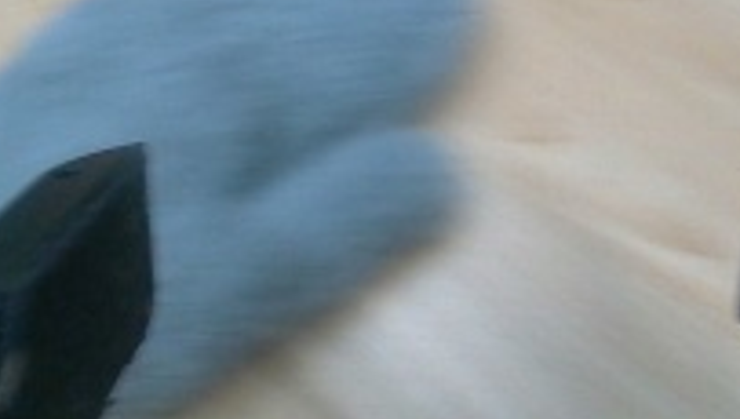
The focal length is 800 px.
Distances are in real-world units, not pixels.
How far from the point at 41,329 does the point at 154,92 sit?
0.120 m

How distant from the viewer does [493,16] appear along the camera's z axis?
0.783 ft

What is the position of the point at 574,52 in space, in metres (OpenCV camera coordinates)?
(0.060, -0.046, 0.231)

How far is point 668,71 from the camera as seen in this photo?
22.7cm

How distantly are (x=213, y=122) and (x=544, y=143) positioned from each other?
8.9 cm

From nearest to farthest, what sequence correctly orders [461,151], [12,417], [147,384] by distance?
[12,417] < [147,384] < [461,151]

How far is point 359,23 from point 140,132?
60 mm

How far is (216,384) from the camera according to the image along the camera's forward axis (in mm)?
177

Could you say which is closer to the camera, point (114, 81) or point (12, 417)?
point (12, 417)

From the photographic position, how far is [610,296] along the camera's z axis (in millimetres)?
189

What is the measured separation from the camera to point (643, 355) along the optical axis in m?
0.182

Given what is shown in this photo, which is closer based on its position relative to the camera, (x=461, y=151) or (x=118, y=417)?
(x=118, y=417)

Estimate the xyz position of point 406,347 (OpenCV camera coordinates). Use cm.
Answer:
(0.8, 3.1, 18.2)

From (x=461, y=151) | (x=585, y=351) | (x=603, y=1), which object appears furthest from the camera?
(x=603, y=1)

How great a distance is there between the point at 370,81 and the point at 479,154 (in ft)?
0.123

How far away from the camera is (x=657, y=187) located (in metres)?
0.206

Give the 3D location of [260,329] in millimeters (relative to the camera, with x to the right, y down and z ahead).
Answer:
(-23, 26, 173)

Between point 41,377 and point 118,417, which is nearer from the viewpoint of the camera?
point 41,377

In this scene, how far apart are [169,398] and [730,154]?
6.12 inches

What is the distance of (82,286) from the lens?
3.02 inches

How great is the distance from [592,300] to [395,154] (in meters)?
0.058

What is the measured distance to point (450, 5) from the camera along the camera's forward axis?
203 mm

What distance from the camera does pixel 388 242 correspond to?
0.594ft
